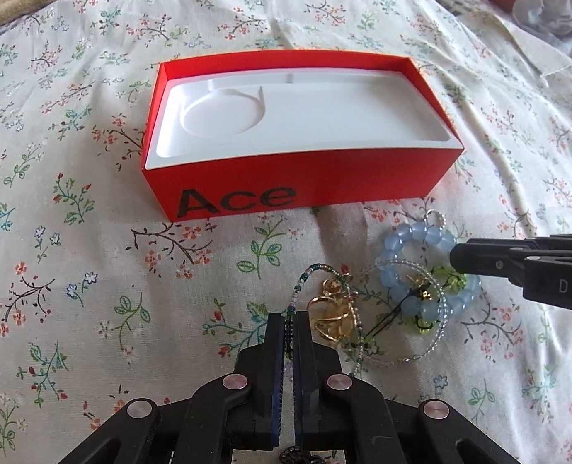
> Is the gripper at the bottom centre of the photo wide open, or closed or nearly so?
Its two fingers are closed or nearly closed.
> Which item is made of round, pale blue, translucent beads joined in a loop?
It looks like a beaded bracelet.
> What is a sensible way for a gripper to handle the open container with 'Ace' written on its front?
Grip it gently by a side wall and keep it level so that the thin wall isn't crushed.
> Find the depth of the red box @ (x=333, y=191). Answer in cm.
Roughly 17.9 cm
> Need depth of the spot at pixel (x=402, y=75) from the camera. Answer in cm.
Roughly 19.6 cm
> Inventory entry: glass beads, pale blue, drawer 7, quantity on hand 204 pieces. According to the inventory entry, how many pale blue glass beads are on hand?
There are 204 pieces on hand.
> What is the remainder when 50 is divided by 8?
The remainder is 2.
